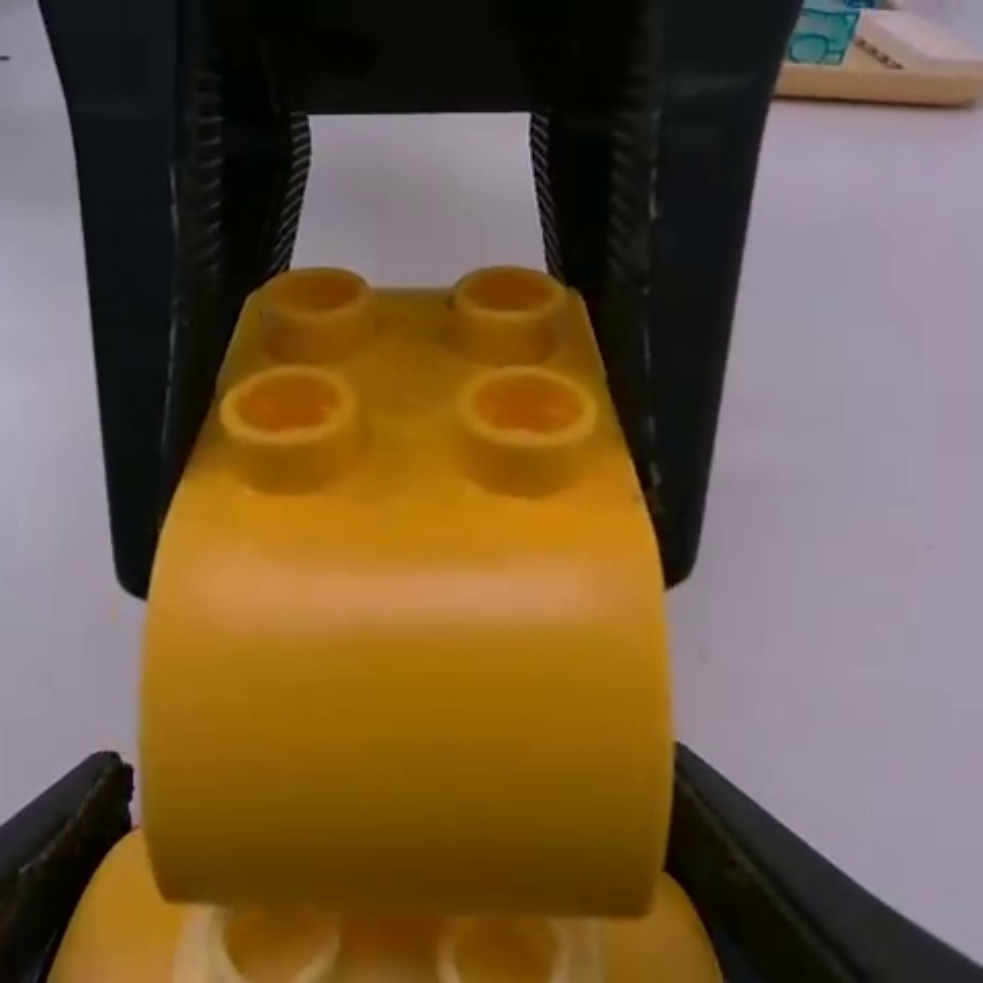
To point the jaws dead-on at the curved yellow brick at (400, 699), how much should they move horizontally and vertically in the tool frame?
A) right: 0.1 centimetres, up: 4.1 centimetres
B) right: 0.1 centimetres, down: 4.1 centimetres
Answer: A)
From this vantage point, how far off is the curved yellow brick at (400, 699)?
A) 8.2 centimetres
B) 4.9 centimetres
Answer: B)
